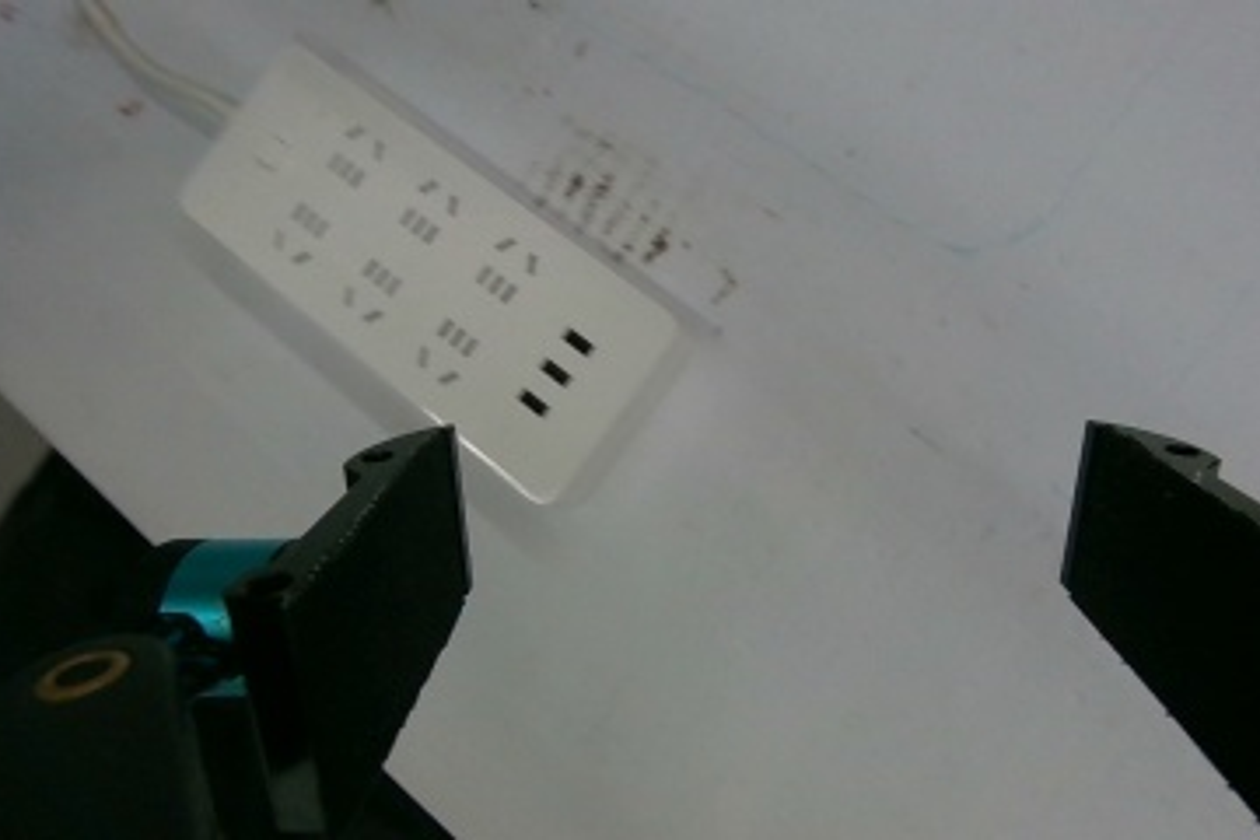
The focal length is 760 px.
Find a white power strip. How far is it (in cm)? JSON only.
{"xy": [481, 313], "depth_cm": 28.9}
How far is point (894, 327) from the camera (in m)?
0.289
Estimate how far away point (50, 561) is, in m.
0.355
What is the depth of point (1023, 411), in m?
0.277
